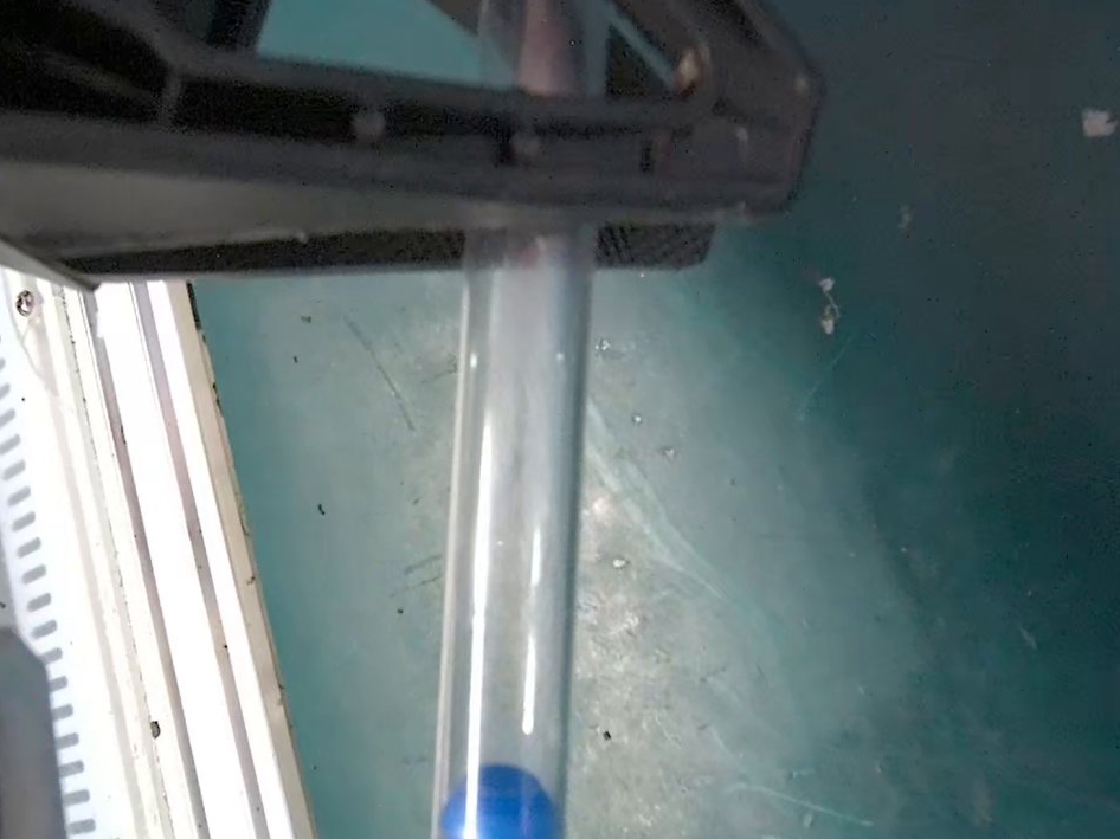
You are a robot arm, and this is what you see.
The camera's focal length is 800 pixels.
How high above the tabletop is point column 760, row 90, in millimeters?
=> 123
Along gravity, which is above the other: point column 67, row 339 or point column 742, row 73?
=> point column 742, row 73
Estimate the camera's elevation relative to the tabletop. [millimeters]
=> 207
